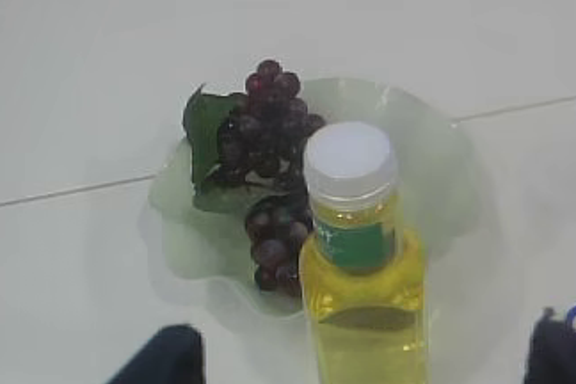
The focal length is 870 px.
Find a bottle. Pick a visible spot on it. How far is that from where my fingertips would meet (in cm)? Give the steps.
Where the fingertips would meet: pixel (364, 383), depth ~ 12.0 cm
Bottle: pixel (360, 262), depth ~ 39.8 cm
Forward = object depth - fingertip depth = 39.8 - 12.0 = 27.8 cm
Right of the fingertips ~ 0.3 cm
Down from the fingertips ~ 1.8 cm
Distance = sqrt(forward**2 + right**2 + down**2) = sqrt(27.8**2 + 0.3**2 + 1.8**2) = 27.9 cm
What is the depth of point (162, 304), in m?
0.578
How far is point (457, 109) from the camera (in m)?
0.698
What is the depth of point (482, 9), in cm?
79.7
